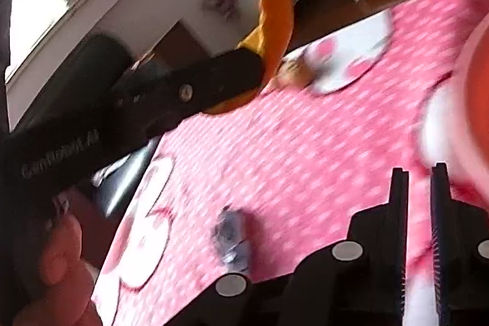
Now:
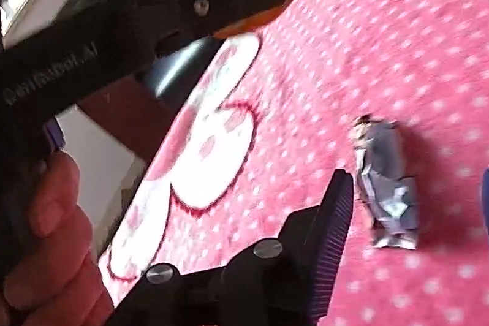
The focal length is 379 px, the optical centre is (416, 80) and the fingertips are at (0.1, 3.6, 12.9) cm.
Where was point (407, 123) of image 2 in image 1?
[251, 209]
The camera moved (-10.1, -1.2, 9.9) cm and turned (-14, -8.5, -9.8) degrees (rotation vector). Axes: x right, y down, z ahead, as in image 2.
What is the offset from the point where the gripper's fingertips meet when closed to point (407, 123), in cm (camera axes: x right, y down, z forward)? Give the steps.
Same point in image 1: (251, 209)
Lens distortion: too large to triangulate
Estimated depth ≈ 22.6 cm
Right of the camera = (x − centre x) × depth ÷ focal length = (407 − 416) × 22.6 ÷ 379 = -0.5 cm
Down from the camera = (y − centre y) × depth ÷ focal length = (123 − 80) × 22.6 ÷ 379 = 2.6 cm
Offset = (right, down, depth) − fingertips = (-0.5, 2.6, 22.6) − (0.1, 3.6, 12.9) = (-0.6, -1.0, 9.7) cm
Between the fingers? no
